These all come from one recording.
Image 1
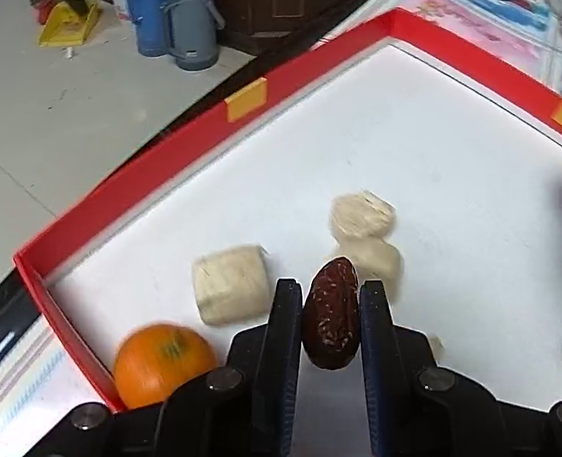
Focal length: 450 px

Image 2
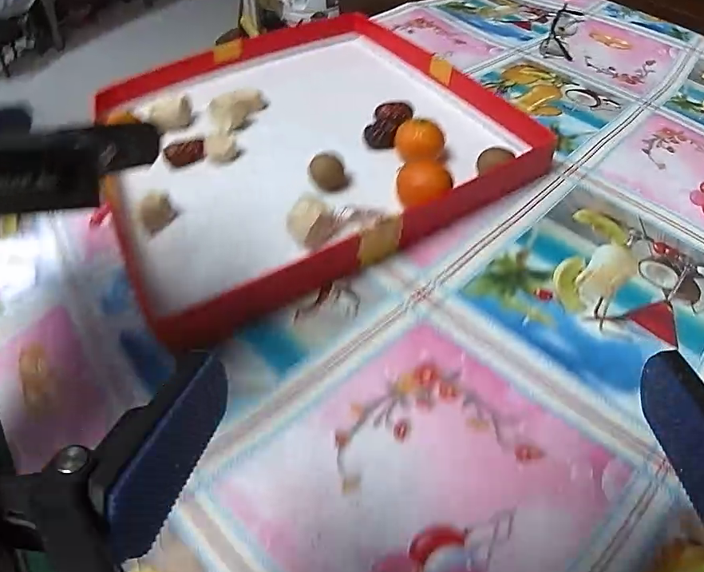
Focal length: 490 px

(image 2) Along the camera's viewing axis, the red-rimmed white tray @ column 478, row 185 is 254 mm out.
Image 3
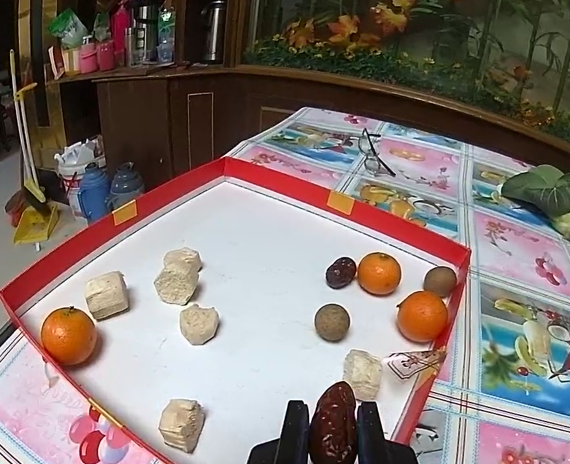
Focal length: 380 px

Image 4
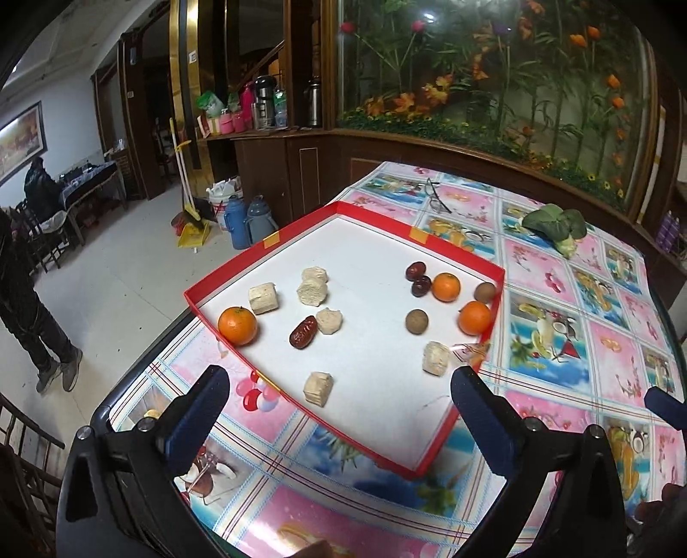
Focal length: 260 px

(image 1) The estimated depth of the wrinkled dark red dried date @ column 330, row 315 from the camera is 118 mm.
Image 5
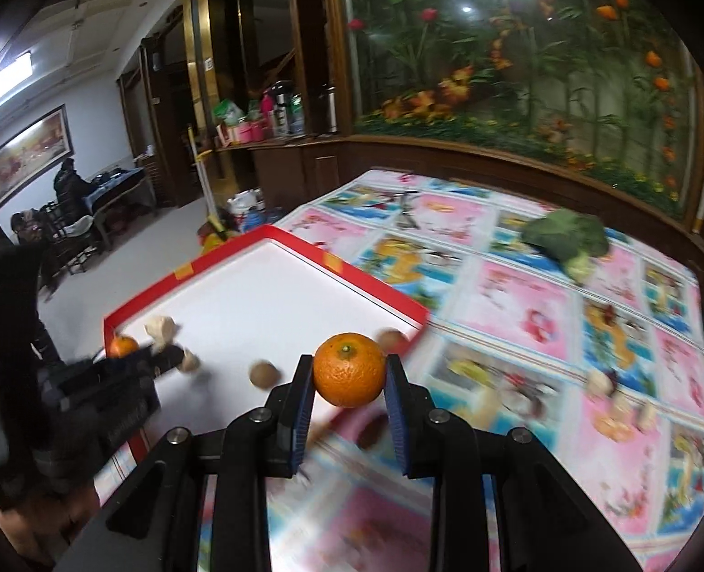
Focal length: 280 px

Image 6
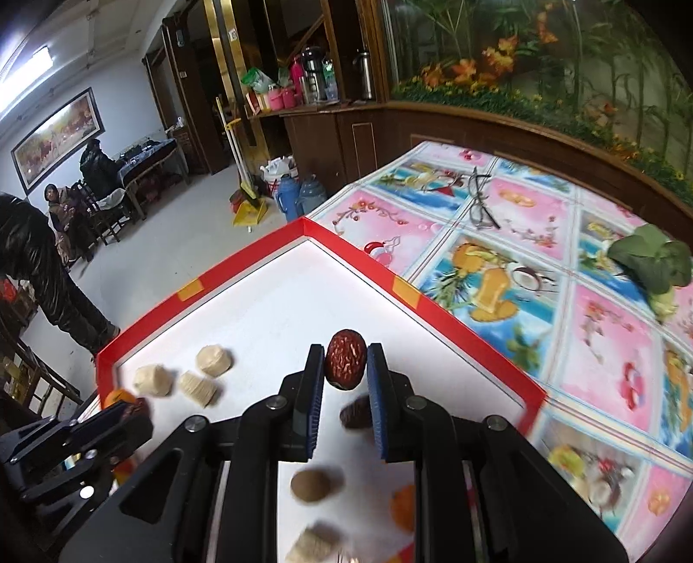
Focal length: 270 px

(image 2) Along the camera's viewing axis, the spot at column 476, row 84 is 317 mm out.
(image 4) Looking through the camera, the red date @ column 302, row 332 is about 216 mm away.
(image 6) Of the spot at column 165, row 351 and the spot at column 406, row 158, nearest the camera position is the spot at column 165, row 351.
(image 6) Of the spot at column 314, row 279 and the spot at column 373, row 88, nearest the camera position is the spot at column 314, row 279.
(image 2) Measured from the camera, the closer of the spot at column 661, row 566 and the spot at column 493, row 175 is the spot at column 661, row 566.
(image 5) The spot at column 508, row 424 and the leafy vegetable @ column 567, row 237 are 254 mm apart.
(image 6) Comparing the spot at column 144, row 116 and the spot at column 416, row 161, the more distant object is the spot at column 144, row 116.
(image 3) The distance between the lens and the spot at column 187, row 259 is 252 mm.
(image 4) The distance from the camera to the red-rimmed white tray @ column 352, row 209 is 365 mm.
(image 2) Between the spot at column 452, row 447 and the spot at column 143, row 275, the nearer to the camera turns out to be the spot at column 452, row 447.
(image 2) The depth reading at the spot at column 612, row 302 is 221 mm.
